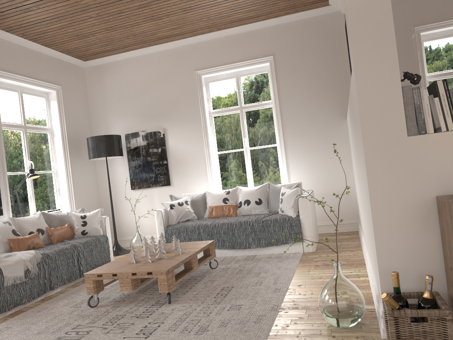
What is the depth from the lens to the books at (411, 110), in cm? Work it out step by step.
Opposite edges: (406, 85), (413, 135)
Physical span across the line of sight ≈ 28.7 cm
Span in pixels = √((413 − 406)² + (135 − 85)²) = 50 px
Focal length ≈ 390 px
Distance from the camera = focal length × physical span / span in pixels = 390 × 28.7 / 50 = 223.9 cm
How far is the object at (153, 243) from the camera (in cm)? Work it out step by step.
Opposite edges: (153, 235), (152, 251)
Physical span across the line of sight ≈ 15.9 cm
Span in pixels = √((153 − 152)² + (251 − 235)²) = 16 px
Distance from the camera = focal length × physical span / span in pixels = 390 × 15.9 / 16 = 387.6 cm
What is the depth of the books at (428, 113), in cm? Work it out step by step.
Opposite edges: (424, 89), (431, 133)
Physical span across the line of sight ≈ 24.9 cm
Span in pixels = √((431 − 424)² + (133 − 89)²) = 45 px
Distance from the camera = focal length × physical span / span in pixels = 390 × 24.9 / 45 = 215.8 cm
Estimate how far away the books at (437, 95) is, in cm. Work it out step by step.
Opposite edges: (432, 81), (445, 130)
Physical span across the line of sight ≈ 28.0 cm
Span in pixels = √((445 − 432)² + (130 − 81)²) = 51 px
Distance from the camera = focal length × physical span / span in pixels = 390 × 28.0 / 51 = 214.1 cm
